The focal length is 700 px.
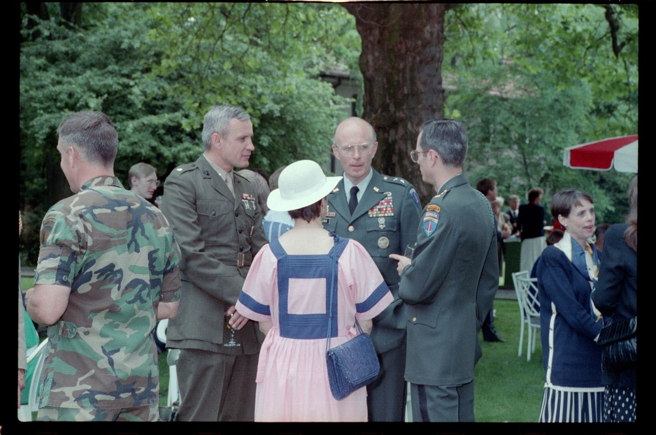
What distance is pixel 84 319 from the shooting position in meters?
3.07

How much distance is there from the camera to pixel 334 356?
3.31 m

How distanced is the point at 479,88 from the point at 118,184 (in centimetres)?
2444

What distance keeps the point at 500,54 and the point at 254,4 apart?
11.5 metres

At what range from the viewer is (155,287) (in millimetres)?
3293

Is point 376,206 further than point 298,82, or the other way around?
point 298,82

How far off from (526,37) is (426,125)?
413 inches

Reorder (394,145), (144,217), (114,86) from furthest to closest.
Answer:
1. (114,86)
2. (394,145)
3. (144,217)

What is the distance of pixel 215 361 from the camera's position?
4180mm

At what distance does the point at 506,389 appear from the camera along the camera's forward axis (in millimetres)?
6805

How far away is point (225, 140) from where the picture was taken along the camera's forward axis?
4305mm

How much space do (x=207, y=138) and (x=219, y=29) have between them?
27.7 feet

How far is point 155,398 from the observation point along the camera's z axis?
10.7 ft

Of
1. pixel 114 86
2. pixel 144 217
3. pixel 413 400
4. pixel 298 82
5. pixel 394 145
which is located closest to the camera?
pixel 144 217

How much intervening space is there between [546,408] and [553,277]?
85 centimetres

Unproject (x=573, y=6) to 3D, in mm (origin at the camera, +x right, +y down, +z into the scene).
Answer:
(4851, -4167, 13859)

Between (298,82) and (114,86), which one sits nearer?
(114,86)

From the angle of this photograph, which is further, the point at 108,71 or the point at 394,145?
the point at 108,71

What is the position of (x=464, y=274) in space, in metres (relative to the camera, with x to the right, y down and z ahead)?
(0.71, 0.30, 3.67)

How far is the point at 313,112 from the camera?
19844mm

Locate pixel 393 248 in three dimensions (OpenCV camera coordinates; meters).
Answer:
(0.40, 0.19, 4.23)

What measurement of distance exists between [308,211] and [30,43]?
1470 cm

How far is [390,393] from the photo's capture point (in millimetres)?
4125
